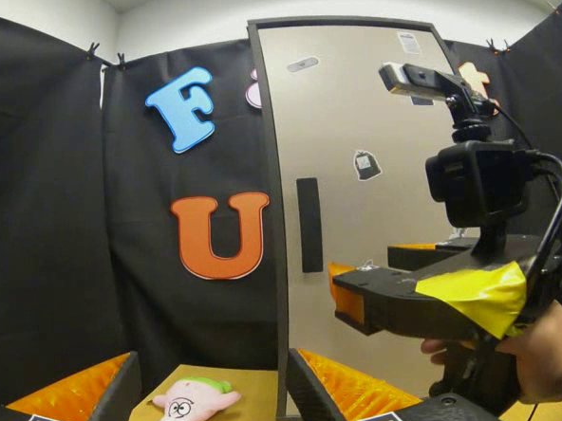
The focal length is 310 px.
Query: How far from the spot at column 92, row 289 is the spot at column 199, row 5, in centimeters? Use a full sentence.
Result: Measured in 3D, the distance from the spot at column 199, row 5 to the spot at column 92, row 289 is 173 cm.
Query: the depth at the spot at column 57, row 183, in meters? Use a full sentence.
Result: In this image, the depth of the spot at column 57, row 183 is roughly 0.71 m.
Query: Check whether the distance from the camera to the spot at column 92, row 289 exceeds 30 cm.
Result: yep
